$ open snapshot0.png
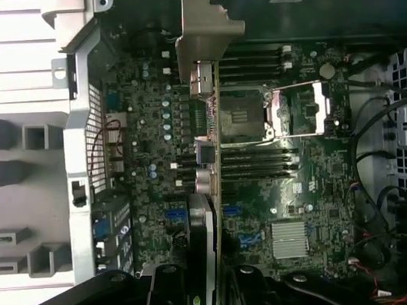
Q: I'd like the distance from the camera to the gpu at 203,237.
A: 133 mm
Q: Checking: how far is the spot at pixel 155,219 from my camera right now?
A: 376 mm
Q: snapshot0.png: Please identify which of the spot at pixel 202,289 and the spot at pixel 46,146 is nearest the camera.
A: the spot at pixel 202,289
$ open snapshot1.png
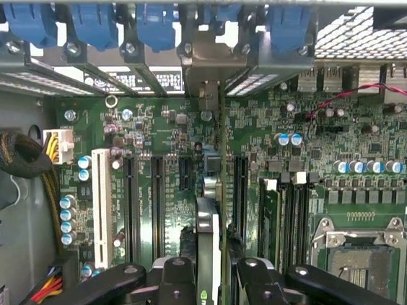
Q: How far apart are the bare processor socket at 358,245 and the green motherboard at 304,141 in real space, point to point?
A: 93 mm
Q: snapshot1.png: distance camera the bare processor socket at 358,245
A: 224 mm
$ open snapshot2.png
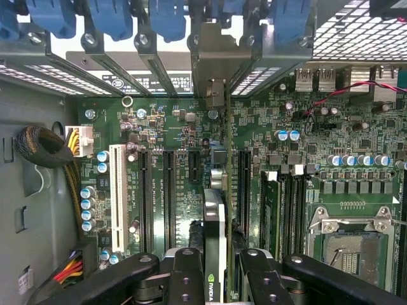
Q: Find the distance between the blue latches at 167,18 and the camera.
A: 84 mm
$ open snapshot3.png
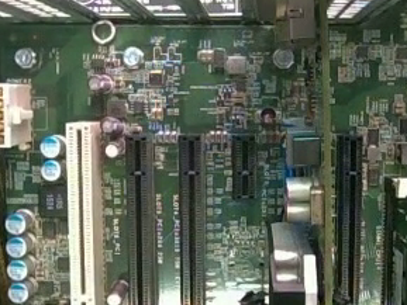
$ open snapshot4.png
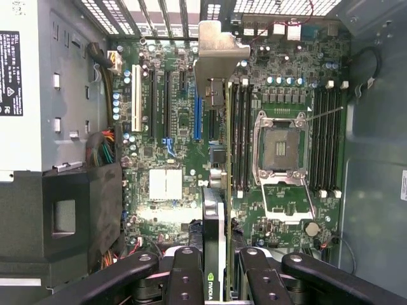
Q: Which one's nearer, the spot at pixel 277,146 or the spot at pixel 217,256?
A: the spot at pixel 217,256
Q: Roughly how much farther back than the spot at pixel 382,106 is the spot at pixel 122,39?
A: 48 mm
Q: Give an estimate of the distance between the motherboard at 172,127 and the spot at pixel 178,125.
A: 8 mm
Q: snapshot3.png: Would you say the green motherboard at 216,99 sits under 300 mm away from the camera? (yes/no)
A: yes
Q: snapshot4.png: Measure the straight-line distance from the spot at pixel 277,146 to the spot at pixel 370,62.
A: 149 mm
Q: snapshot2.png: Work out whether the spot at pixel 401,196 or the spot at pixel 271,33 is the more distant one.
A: the spot at pixel 401,196
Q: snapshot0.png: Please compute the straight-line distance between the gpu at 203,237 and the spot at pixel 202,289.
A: 23 mm
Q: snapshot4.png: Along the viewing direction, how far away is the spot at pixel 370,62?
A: 301 mm
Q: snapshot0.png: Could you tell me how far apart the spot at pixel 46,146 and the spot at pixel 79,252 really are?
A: 172 mm
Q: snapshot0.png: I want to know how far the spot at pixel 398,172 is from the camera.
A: 405 mm
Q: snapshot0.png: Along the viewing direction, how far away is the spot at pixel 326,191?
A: 387 mm
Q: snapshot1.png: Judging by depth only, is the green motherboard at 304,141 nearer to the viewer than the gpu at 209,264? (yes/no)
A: no
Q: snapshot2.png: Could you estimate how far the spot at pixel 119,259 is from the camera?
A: 209 mm
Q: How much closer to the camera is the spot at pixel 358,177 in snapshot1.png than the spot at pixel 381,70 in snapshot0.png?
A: 197 mm
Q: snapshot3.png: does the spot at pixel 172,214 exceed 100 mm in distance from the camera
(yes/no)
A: yes
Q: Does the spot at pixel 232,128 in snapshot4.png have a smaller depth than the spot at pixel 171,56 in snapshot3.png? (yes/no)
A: no
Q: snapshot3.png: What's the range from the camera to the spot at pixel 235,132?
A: 219 mm
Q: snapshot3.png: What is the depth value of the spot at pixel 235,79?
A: 217 mm
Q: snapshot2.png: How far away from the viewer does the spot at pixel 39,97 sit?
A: 164 mm
